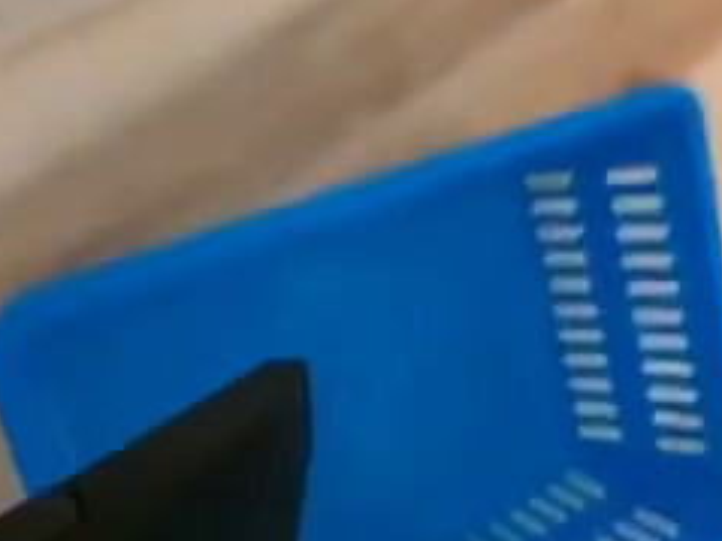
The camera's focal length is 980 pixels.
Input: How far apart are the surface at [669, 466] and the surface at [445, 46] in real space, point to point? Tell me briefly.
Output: Around 121 mm, point to point.
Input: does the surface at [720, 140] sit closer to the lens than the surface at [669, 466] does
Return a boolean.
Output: false
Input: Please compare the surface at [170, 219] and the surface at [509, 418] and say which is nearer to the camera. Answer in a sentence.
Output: It looks like the surface at [170, 219] is nearer.
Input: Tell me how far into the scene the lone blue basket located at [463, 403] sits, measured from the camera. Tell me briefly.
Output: Roughly 250 mm.
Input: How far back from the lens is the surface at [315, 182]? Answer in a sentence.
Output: Its depth is about 225 mm.
